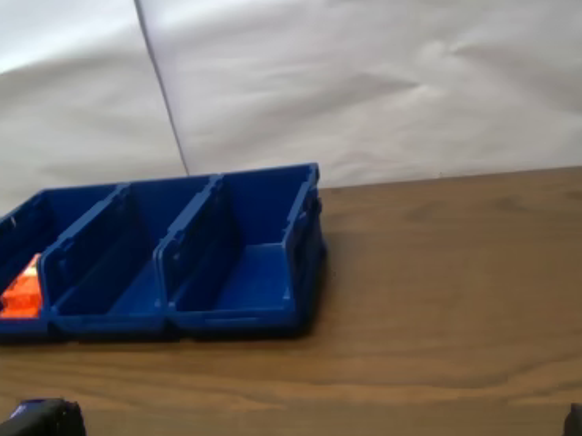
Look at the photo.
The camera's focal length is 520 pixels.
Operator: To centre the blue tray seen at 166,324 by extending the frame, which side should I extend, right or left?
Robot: Left.
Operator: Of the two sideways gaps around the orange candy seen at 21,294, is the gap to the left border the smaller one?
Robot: Yes.
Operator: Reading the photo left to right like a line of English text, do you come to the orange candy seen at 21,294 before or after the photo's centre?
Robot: Before.
